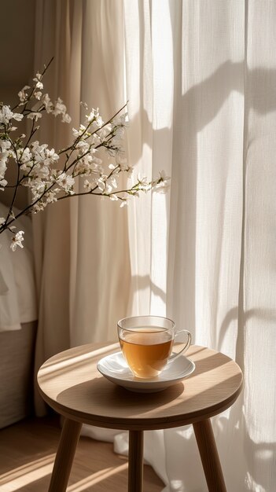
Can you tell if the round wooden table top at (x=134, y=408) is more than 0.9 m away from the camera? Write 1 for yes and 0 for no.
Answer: 1
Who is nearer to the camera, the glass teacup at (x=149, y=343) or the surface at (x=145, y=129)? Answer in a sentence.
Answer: The nearer to the camera, of the glass teacup at (x=149, y=343) and the surface at (x=145, y=129), is the glass teacup at (x=149, y=343).
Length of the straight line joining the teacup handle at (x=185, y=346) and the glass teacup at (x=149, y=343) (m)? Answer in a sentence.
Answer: A straight line from the teacup handle at (x=185, y=346) to the glass teacup at (x=149, y=343) would be 0.11 m long.
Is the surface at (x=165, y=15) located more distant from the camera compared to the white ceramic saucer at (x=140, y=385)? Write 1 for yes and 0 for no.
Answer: 1
